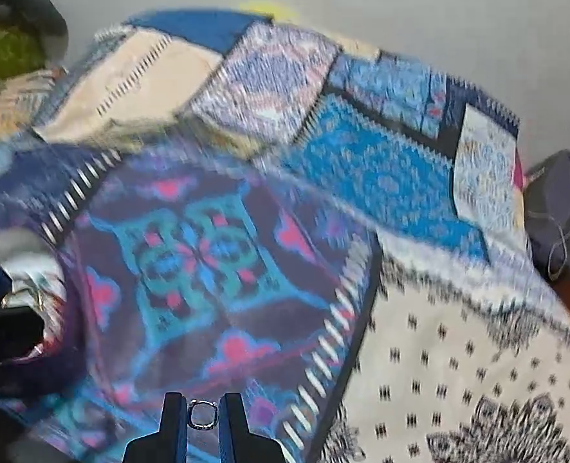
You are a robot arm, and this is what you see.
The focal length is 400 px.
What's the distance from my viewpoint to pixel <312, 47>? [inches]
~25.5 in
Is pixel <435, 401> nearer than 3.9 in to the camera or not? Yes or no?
no
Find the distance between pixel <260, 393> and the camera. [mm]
~193 mm
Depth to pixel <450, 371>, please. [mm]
~211 mm
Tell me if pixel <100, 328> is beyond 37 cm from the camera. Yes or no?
no
